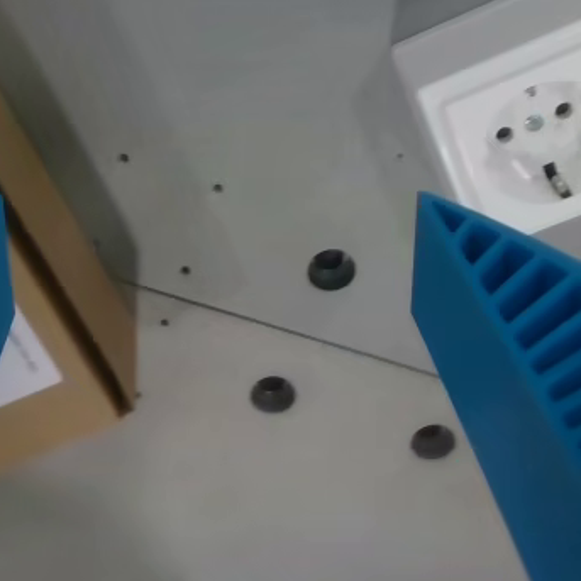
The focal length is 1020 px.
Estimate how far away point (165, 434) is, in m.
0.424
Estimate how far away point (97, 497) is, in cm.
43.9
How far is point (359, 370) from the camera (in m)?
0.409
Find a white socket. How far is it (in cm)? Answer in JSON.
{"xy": [527, 95], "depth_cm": 31.1}
